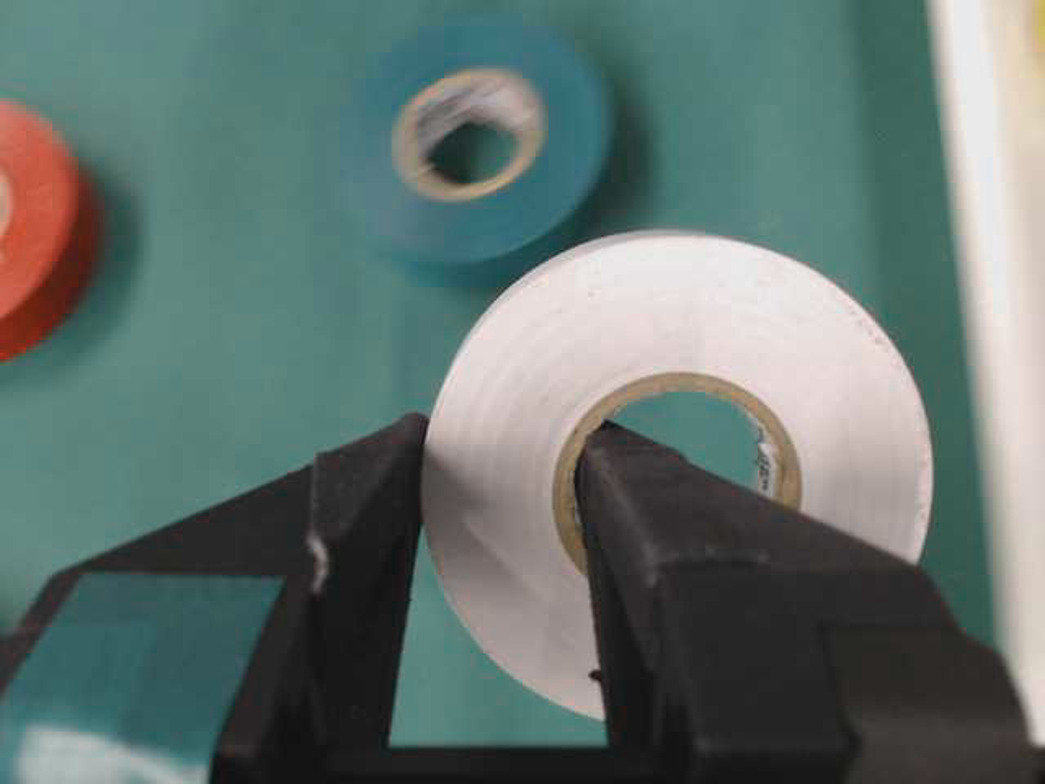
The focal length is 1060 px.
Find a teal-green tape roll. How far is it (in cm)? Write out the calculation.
Pixel: (510, 74)
Opposite edges: (346, 149), (606, 149)
Size in the image = 606 − 346 = 260 px
Real size ≈ 6.8 cm
Depth = focal length × real size ÷ size in the image = 1060 × 6.8 ÷ 260 = 27.7 cm
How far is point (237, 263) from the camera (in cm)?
29.4
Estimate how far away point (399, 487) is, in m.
0.13
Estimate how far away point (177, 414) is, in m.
0.28
